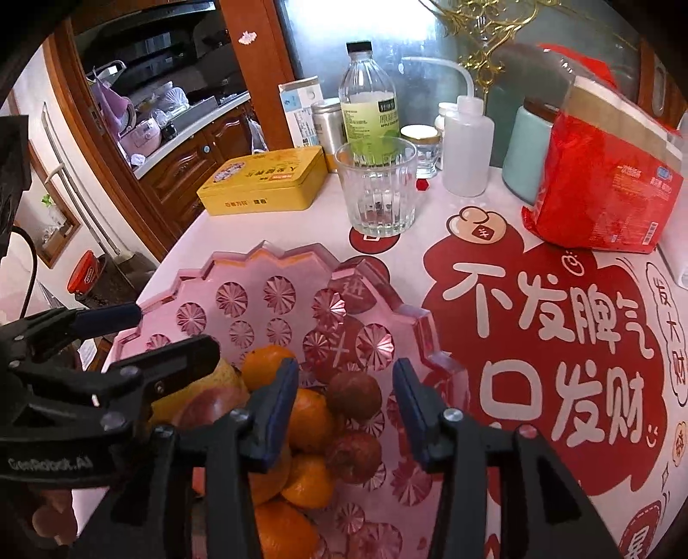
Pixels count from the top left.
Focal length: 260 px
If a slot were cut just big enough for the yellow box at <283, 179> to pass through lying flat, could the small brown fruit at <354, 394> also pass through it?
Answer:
yes
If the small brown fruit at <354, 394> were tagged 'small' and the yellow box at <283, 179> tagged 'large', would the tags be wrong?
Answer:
no
